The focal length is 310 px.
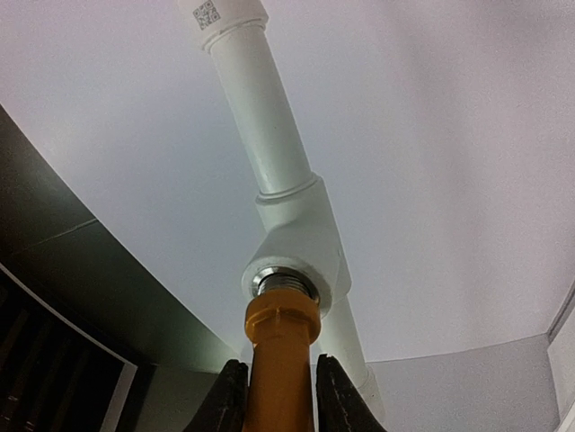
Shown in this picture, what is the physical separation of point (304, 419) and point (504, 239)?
49.7 cm

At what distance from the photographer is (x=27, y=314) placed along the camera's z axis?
3.521 ft

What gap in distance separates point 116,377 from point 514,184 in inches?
75.23

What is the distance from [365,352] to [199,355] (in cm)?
73.0

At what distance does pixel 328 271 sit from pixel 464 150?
31.7 centimetres

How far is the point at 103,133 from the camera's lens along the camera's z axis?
1.363 feet

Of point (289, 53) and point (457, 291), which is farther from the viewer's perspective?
point (457, 291)

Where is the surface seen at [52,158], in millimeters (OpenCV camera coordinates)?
(-438, -111, 475)

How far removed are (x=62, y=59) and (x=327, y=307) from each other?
0.47m

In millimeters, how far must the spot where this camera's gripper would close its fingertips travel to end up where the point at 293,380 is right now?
16

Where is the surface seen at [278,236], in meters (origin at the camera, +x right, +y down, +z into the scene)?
(-0.001, 0.008, 0.128)

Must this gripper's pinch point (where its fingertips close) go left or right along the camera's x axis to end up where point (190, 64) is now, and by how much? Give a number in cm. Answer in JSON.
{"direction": "left", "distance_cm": 10.9}

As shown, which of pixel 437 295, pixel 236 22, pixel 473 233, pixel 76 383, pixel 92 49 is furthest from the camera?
pixel 76 383

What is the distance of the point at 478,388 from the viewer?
60.9cm

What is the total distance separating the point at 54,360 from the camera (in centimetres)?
114.1

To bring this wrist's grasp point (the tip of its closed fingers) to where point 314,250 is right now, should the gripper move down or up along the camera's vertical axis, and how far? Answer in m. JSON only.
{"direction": "up", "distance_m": 0.038}

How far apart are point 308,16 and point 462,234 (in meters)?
0.38

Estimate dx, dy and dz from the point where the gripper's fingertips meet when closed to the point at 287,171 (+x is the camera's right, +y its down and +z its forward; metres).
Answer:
(0.000, -0.070, 0.033)

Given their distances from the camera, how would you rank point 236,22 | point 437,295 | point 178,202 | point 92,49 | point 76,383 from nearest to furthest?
point 236,22 < point 92,49 < point 178,202 < point 437,295 < point 76,383

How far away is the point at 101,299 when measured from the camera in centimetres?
100.8

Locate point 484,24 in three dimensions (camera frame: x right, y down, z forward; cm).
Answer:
(20.9, -19.7, 22.8)

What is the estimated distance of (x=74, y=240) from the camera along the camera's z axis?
751 mm

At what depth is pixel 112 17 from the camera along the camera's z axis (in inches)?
11.21

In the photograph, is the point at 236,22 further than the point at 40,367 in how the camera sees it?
No

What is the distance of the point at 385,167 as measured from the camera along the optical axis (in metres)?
0.38

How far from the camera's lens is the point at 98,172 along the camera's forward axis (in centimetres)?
47.8

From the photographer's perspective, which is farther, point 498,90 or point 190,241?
point 190,241
